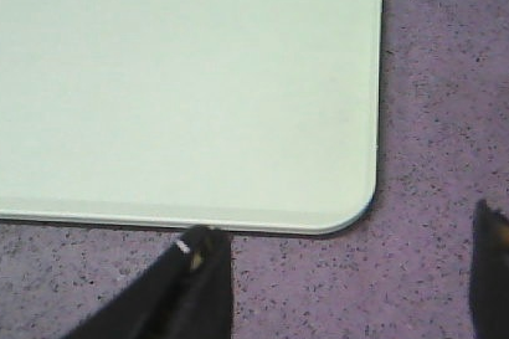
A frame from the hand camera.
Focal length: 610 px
Question: How much does the wrist need to advance for the fingertips to be even with the tray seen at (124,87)?
Answer: Approx. 292 mm

Question: How much do the fingers need to go left or right to get in line with the tray?
Answer: Left by 147 mm

